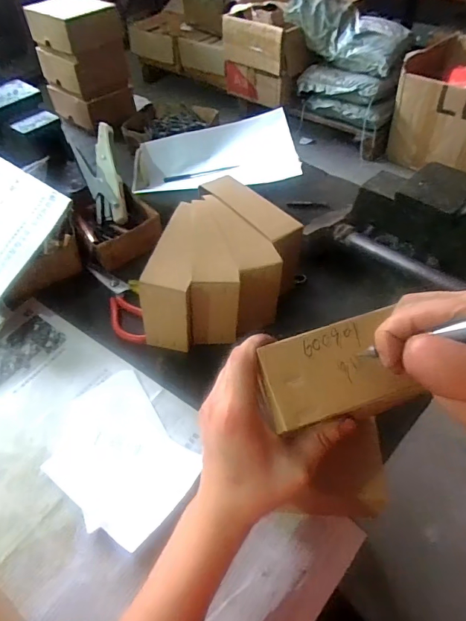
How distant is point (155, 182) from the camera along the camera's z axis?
77.4 centimetres

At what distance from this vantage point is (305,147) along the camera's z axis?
83.24 inches

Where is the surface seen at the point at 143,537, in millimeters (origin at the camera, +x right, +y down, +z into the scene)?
(-84, 211, 398)

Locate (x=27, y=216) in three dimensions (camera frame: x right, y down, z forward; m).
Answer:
(-0.285, -0.131, 0.594)

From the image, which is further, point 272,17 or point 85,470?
point 272,17

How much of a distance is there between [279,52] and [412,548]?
1888 millimetres

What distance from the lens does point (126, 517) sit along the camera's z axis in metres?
0.420

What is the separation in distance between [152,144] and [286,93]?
4.718 ft

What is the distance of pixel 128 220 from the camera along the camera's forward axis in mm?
731

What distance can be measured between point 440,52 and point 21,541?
2.216 metres

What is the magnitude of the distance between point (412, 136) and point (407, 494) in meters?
1.478

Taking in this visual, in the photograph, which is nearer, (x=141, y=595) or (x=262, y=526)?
(x=141, y=595)

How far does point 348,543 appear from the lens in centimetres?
41.8

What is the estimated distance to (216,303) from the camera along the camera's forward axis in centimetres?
50.1

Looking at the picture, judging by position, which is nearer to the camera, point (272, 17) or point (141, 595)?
point (141, 595)

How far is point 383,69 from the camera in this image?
5.719 feet

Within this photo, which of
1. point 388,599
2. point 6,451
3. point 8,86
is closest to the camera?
point 6,451

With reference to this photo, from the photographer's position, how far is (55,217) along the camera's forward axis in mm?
580

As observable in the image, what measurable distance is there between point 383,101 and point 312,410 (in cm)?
192.3

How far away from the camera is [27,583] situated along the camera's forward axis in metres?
0.402

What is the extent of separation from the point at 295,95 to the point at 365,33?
0.376 meters

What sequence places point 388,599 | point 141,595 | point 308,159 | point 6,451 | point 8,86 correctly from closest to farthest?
point 141,595 < point 6,451 < point 8,86 < point 388,599 < point 308,159

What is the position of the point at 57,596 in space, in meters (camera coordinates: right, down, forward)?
(-0.162, 0.263, 0.394)
